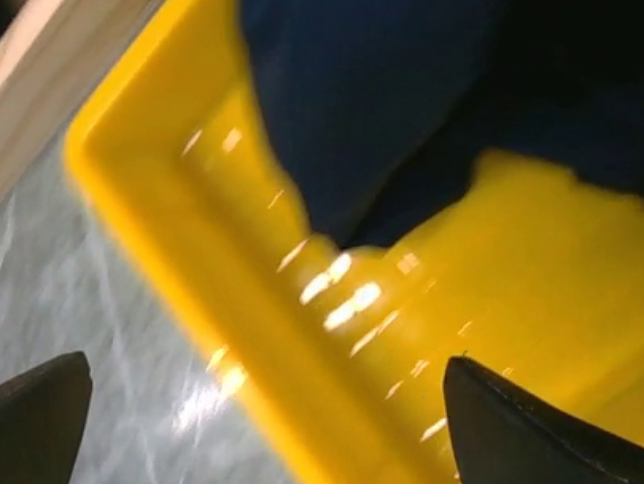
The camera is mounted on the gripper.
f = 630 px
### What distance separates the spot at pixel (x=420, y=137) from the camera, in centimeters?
Approximately 18.3 centimeters.

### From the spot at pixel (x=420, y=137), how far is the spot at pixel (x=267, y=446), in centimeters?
Roughly 18.8 centimeters.

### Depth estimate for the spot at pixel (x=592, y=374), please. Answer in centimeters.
Roughly 25.4 centimeters.

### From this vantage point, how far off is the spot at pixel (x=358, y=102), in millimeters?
175 millimeters.

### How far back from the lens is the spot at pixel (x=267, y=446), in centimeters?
About 30.5 centimeters.

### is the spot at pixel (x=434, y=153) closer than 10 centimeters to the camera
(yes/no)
No.

